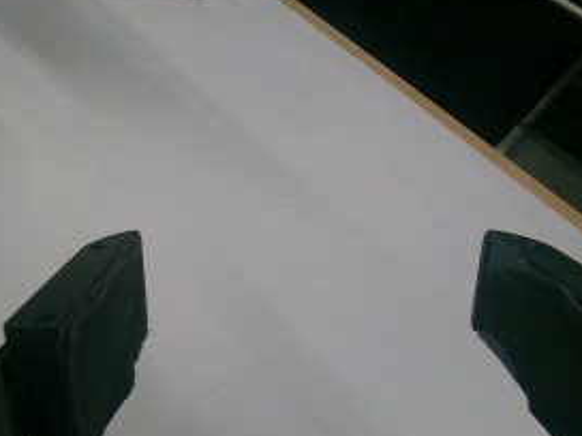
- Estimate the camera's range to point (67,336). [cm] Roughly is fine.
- 6 cm
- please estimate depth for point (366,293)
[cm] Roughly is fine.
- 23 cm
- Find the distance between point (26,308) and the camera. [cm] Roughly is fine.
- 7 cm
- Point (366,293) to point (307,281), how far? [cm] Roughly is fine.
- 3 cm
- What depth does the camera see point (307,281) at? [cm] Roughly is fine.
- 22 cm
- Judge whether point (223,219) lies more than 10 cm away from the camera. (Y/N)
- Y
